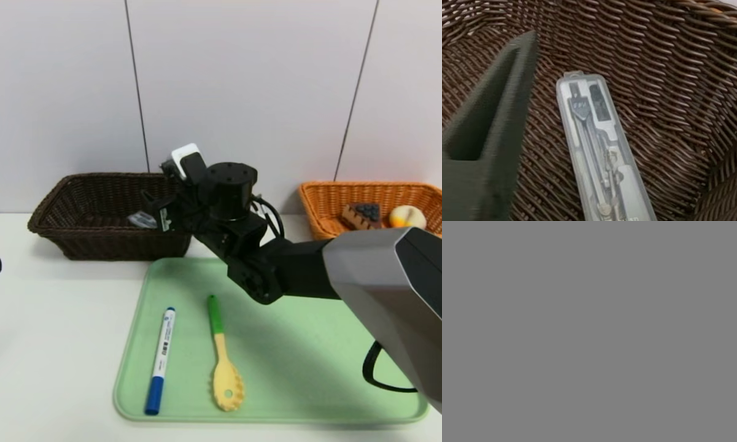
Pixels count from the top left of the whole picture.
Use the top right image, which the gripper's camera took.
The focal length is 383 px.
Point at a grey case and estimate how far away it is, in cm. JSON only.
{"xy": [605, 166], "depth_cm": 22.5}
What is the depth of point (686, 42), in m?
0.241
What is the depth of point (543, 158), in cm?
24.5
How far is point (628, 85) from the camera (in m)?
0.282
